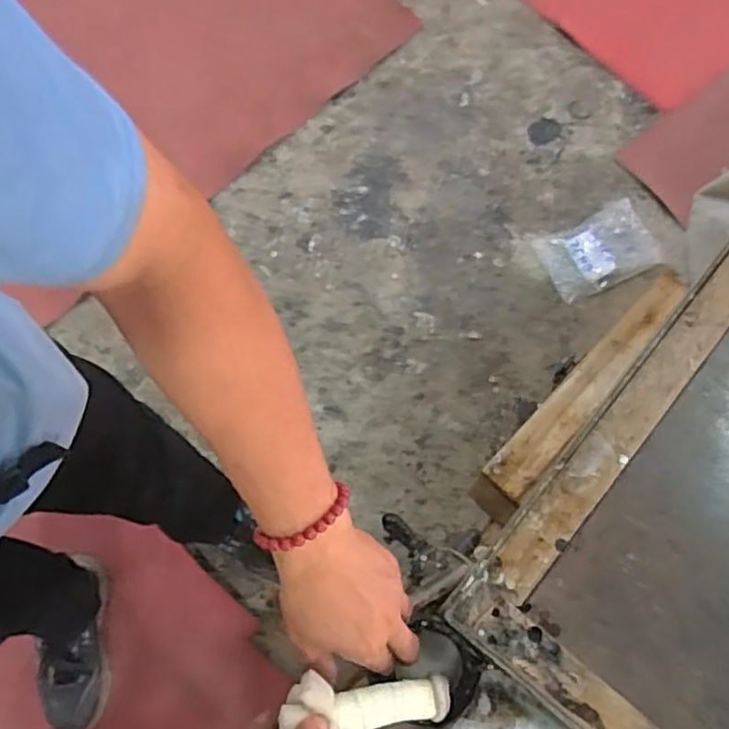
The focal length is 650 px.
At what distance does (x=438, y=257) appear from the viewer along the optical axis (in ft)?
4.339

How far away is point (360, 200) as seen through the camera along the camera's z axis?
1.390 metres

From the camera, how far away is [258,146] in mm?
1457

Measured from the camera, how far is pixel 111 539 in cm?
118.0

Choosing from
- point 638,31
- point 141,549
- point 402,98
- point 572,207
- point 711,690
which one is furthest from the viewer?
point 638,31

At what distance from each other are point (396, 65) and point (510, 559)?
4.185 ft

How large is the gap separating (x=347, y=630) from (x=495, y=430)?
0.820m

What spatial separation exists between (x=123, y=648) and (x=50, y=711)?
0.424ft

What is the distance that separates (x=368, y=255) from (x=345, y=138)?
27.5 cm

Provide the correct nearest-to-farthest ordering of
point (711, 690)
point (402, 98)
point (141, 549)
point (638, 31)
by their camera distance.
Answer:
point (711, 690), point (141, 549), point (402, 98), point (638, 31)

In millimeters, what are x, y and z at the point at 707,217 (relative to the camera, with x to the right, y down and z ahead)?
(537, -229, 976)

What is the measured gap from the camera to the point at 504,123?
4.609 ft

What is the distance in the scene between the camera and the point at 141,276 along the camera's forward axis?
0.331 meters

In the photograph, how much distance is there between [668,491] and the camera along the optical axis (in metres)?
0.484

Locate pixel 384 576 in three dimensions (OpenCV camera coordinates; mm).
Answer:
(15, 151, 459)

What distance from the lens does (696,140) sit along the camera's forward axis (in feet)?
4.559

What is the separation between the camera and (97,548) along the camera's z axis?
3.863ft

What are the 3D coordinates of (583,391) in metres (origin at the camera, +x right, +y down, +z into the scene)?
(0.281, 0.035, 0.804)

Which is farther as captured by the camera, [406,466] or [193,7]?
[193,7]

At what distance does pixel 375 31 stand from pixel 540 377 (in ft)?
2.931

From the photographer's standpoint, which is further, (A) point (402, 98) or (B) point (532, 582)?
(A) point (402, 98)

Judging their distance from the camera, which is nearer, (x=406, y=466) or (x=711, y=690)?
(x=711, y=690)

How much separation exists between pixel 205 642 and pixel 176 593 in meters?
0.098
